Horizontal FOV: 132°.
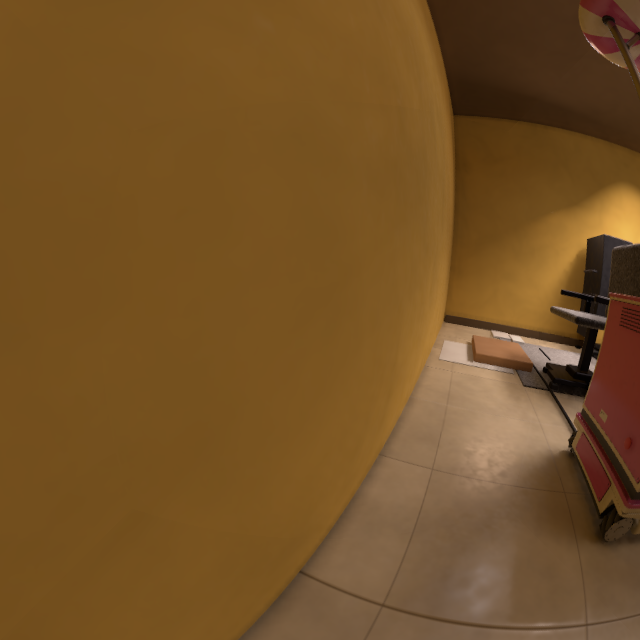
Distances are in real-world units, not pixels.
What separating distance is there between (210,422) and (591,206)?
4011 mm

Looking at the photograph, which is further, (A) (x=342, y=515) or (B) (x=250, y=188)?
(A) (x=342, y=515)

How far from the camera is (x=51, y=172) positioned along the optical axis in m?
0.06

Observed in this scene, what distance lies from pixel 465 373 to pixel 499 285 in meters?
1.87

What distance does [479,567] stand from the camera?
0.36m

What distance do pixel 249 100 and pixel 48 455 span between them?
239 mm

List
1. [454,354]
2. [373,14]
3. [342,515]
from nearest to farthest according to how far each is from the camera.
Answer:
[373,14] → [342,515] → [454,354]

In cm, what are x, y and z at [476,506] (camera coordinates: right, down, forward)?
(42.3, 50.4, 55.1)

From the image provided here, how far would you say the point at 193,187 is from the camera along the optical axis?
13.2cm

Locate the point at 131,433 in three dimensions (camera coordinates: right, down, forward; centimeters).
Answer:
(-10.3, 6.2, 11.9)

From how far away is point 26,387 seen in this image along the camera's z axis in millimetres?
68

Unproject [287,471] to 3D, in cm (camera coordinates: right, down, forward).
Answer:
(-3.7, 17.3, 28.5)

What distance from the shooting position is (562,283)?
235.8 centimetres

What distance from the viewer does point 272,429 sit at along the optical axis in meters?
0.24

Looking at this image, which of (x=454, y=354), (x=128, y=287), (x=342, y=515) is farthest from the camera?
(x=454, y=354)

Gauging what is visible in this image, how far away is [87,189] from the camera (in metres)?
0.08

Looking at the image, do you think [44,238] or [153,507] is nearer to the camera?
[44,238]

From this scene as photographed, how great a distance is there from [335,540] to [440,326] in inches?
100.27

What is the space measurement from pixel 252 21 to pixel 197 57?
73 mm

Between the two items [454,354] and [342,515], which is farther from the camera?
[454,354]

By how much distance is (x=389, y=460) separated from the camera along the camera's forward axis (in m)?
0.78

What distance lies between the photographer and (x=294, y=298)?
0.798ft

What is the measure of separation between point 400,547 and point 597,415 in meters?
0.76
